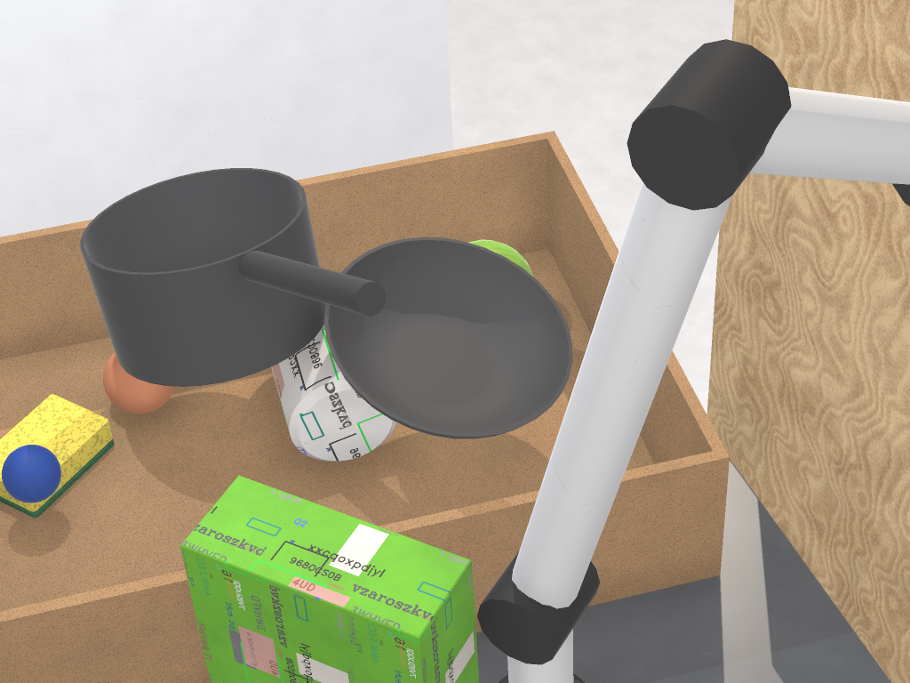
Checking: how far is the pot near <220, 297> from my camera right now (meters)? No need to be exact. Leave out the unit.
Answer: 1.3
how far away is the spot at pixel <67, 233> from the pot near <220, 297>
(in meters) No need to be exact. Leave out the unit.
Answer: 0.2
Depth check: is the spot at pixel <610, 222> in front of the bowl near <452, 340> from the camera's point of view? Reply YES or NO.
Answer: NO
